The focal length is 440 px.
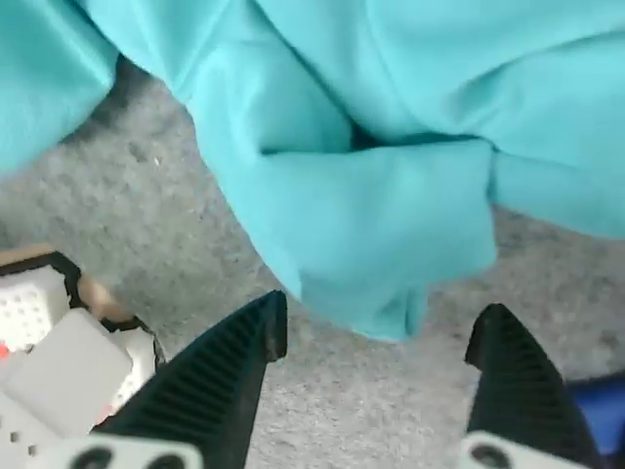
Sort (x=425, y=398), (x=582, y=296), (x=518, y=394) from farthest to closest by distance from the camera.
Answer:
(x=425, y=398)
(x=582, y=296)
(x=518, y=394)

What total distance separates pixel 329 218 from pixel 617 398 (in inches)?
6.04

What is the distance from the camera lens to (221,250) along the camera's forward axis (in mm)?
199

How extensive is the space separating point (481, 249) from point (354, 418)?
0.145 meters

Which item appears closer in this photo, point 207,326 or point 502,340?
point 502,340

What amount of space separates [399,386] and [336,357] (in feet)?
0.116

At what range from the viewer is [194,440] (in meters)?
0.080

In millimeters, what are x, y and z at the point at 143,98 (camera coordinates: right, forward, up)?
(-62, 167, 50)

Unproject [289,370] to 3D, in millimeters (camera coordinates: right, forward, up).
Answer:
(-10, 233, -74)

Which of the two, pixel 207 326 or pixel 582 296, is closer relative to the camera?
pixel 582 296

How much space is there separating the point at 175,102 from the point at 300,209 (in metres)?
0.073

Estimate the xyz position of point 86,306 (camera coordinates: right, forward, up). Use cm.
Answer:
(-11.8, 23.8, -4.0)

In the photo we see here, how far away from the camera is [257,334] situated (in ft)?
0.369

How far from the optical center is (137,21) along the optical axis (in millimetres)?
141

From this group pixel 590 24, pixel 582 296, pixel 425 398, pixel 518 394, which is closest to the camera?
pixel 518 394

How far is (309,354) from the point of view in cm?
22.4

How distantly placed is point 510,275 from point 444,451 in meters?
0.123

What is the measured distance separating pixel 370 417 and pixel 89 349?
148 millimetres

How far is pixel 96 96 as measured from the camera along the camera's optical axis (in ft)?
0.538

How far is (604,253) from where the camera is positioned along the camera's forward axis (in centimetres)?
16.4

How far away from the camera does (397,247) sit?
0.133 m

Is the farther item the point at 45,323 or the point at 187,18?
the point at 45,323

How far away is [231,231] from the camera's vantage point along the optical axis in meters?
0.192
